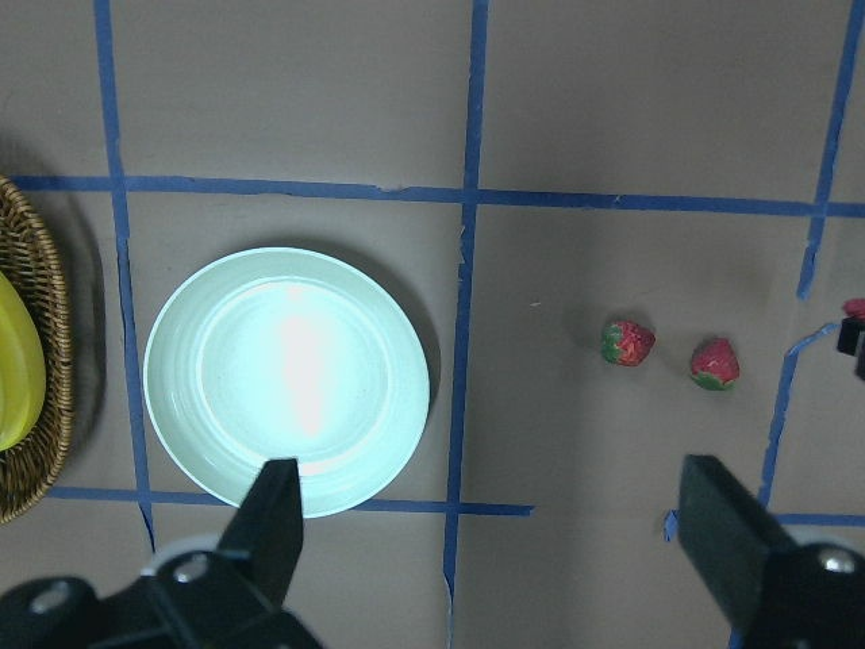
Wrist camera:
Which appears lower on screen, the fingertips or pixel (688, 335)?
the fingertips
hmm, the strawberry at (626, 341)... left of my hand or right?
right
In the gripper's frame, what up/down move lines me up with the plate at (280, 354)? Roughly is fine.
down by 0.04 m
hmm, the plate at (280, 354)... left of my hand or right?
left
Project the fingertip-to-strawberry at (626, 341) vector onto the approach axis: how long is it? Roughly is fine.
0.27 m
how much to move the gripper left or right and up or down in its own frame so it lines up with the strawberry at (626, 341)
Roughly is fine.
right by 0.11 m; down by 0.03 m
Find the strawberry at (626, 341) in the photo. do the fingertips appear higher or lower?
lower
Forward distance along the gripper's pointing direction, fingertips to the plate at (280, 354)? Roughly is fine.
0.28 m
